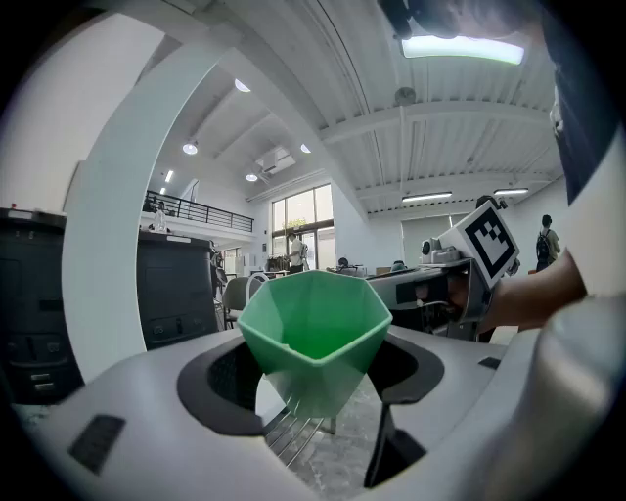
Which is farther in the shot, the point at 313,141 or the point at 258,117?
the point at 258,117

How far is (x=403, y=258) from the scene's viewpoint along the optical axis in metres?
4.171

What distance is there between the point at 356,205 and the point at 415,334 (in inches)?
151.22

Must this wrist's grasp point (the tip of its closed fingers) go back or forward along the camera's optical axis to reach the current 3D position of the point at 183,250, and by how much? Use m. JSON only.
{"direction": "forward", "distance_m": 0.549}

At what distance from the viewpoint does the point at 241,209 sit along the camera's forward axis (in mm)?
6405

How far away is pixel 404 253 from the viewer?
13.706ft

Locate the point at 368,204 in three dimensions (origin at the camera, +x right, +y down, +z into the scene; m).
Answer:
(1.611, -1.345, 3.979)

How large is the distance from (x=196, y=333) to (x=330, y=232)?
511.5cm

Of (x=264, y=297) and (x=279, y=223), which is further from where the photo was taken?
(x=279, y=223)

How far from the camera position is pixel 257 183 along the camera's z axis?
6.408m

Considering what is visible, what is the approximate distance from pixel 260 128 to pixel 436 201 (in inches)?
226.93

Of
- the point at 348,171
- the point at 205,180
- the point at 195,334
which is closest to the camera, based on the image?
the point at 195,334

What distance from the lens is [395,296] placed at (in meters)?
0.127

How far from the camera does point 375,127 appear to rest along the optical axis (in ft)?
4.283

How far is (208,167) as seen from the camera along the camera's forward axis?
468.8cm

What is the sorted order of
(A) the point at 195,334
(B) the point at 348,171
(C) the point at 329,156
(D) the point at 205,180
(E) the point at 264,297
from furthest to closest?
(D) the point at 205,180 → (B) the point at 348,171 → (C) the point at 329,156 → (A) the point at 195,334 → (E) the point at 264,297

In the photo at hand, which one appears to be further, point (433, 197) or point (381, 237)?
point (381, 237)

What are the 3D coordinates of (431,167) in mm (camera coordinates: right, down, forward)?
(2258, -1587, 2109)

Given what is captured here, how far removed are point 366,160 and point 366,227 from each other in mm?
2710

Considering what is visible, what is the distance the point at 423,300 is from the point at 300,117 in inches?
70.04

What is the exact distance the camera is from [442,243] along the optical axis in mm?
142

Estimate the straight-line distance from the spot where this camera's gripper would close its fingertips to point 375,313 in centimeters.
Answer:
4.2

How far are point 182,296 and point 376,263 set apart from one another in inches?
186.14

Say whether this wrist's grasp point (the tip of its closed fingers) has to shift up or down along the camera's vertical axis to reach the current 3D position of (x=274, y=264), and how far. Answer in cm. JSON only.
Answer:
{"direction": "down", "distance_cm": 46.6}

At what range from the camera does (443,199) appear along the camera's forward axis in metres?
3.381

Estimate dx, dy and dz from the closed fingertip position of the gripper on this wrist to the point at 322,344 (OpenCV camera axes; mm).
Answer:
(1, 26, 3)

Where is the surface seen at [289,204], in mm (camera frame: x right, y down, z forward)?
(-1005, -2092, 6238)
